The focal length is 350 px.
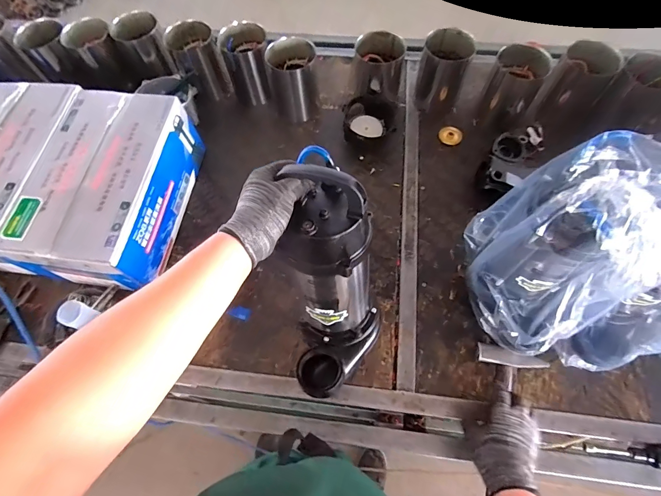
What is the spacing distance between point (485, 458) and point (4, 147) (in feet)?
3.48

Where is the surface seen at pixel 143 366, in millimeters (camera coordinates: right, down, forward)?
(-169, 107, 320)

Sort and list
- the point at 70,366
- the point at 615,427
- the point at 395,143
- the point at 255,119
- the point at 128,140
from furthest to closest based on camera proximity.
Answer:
the point at 255,119 > the point at 395,143 > the point at 128,140 > the point at 615,427 > the point at 70,366

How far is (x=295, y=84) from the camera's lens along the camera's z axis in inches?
34.80

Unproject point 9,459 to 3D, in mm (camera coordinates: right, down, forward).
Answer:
(-220, 145, 243)

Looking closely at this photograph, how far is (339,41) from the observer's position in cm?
106.7

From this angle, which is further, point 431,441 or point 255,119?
point 255,119

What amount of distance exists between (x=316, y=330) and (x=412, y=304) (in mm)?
240

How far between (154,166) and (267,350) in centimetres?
43.6

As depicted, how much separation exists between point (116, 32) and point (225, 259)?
0.89 m

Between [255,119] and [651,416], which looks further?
[255,119]

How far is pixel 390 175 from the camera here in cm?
87.6

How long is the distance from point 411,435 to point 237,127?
0.90 meters

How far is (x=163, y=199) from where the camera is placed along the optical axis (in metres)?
0.75

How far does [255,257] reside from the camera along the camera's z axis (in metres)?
0.41

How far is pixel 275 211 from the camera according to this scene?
401 mm

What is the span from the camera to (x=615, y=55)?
80.3 centimetres

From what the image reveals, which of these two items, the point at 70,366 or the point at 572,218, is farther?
the point at 572,218

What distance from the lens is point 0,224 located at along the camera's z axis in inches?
25.70

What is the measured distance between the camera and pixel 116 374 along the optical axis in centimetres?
30.3

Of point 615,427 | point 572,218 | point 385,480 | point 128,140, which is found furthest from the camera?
point 385,480

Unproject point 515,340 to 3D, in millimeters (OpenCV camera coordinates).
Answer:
(316, 158, 605)

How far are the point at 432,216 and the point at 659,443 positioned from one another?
1.860ft
